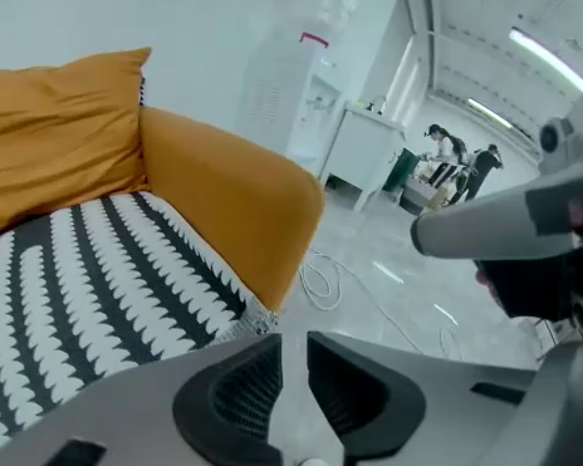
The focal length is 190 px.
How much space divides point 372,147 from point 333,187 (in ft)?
1.852

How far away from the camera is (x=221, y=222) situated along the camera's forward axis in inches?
9.97

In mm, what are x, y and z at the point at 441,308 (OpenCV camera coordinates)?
(862, 424, 870)

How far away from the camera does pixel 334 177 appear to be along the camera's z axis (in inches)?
72.28

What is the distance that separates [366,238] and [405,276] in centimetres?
36.5

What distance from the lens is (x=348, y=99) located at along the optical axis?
1404mm

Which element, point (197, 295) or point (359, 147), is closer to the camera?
point (197, 295)

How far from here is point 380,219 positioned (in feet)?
5.232

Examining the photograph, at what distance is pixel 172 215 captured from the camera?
313mm

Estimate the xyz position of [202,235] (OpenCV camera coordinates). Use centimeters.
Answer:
(-14.2, 0.3, 29.0)

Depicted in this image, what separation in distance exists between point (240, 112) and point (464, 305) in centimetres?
168.7

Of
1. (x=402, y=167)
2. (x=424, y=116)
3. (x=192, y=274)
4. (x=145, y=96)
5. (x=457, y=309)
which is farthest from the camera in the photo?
(x=424, y=116)

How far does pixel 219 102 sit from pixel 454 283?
178.1 centimetres

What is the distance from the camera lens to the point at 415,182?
1972 mm

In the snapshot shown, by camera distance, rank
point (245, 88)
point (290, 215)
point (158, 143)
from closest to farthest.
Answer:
point (290, 215) < point (158, 143) < point (245, 88)

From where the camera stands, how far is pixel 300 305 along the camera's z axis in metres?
0.683

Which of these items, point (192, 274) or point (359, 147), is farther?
point (359, 147)

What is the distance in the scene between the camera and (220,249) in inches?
10.70

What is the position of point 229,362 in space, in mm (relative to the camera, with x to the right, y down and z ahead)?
(-27, 55, 69)

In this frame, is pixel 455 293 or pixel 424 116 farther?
pixel 424 116

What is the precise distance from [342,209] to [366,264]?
2.088ft

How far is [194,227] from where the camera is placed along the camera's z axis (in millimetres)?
300

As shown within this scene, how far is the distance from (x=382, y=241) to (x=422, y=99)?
491.8 centimetres
